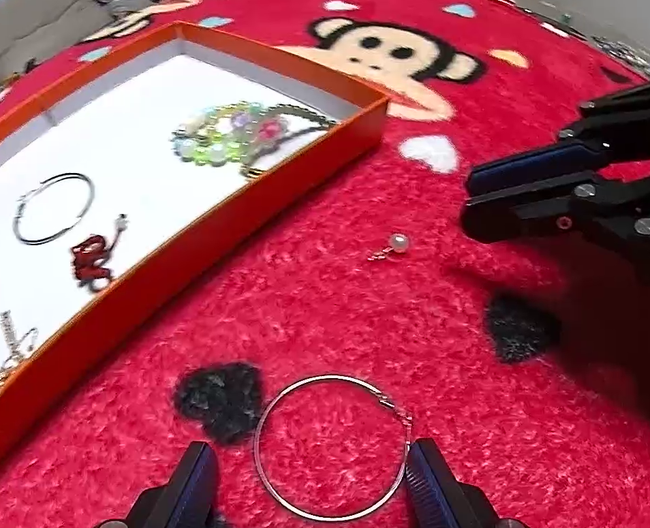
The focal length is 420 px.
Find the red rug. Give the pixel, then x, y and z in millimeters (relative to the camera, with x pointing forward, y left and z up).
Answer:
(446,410), at (130, -41, -48)

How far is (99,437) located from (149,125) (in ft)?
0.59

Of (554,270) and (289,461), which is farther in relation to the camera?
(554,270)

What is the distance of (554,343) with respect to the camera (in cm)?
14.5

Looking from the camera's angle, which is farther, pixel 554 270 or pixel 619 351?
pixel 554 270

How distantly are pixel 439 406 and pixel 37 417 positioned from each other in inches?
5.75

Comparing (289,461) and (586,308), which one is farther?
(586,308)

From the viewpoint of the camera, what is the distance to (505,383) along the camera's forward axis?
0.445ft

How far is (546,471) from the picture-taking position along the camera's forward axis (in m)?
0.12

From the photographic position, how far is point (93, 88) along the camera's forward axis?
0.24 m

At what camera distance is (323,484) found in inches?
4.53

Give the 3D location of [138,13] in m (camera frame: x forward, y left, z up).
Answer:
(0.377, 0.200, 0.292)

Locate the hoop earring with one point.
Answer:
(332, 447)

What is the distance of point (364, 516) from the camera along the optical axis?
10.9cm

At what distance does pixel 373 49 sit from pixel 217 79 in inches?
4.56

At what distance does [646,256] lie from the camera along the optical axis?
0.09 m

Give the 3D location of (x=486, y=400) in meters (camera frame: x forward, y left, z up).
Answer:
(0.132, -0.056, -0.045)

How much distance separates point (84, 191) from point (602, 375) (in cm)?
25.7

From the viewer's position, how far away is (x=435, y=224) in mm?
183
